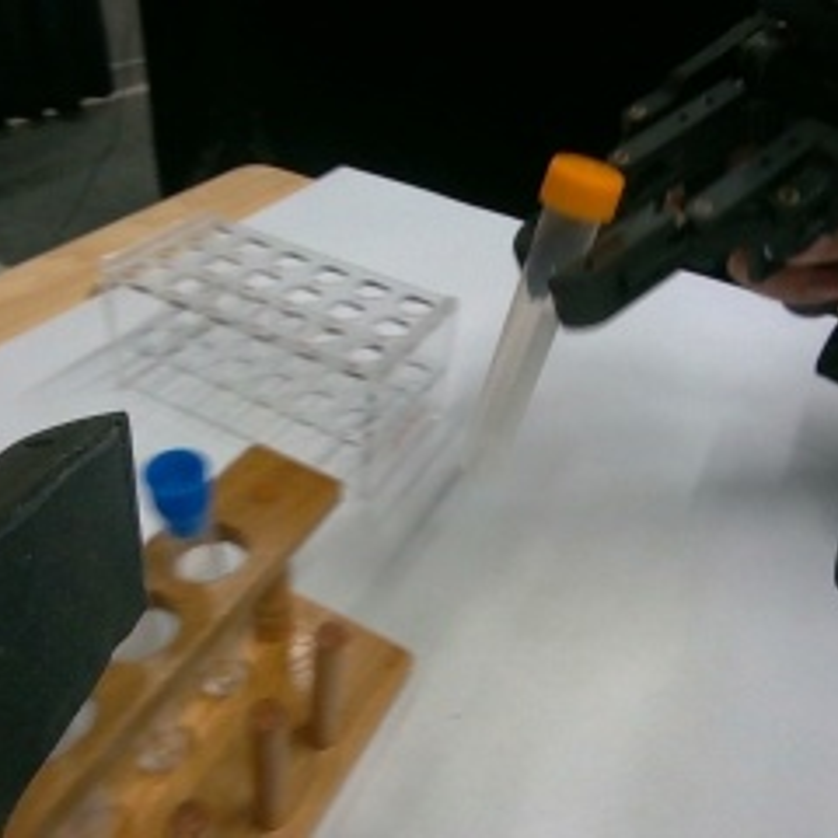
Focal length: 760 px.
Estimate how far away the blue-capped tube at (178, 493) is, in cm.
19.2
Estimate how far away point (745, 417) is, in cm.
44.0
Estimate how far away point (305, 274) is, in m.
0.376
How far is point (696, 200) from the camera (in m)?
0.214
